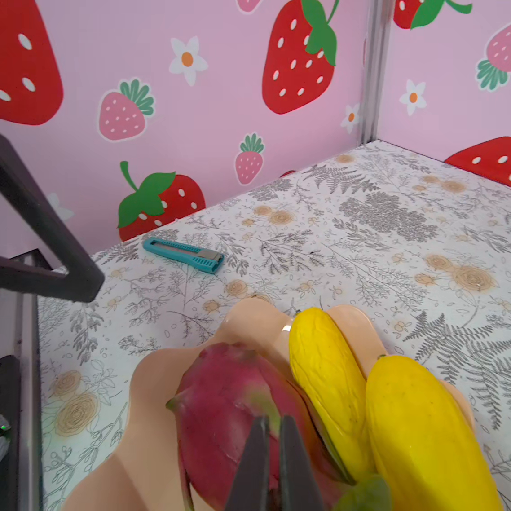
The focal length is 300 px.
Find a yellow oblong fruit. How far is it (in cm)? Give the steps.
Location: (431, 464)
Opposite edges: (378, 470), (475, 438)
Span in the image = sqrt((475 - 378)^2 + (470 - 438)^2) = 102 px
Real span: about 5.4 cm
Distance = focal length * real span / span in the image = 300 * 5.4 / 102 = 15.9 cm
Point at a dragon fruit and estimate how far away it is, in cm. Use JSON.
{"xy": [233, 388], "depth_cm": 19.0}
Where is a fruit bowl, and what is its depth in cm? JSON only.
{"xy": [125, 500], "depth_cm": 19.7}
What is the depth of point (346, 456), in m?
0.20
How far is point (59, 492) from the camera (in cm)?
24.1
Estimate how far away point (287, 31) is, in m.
0.54
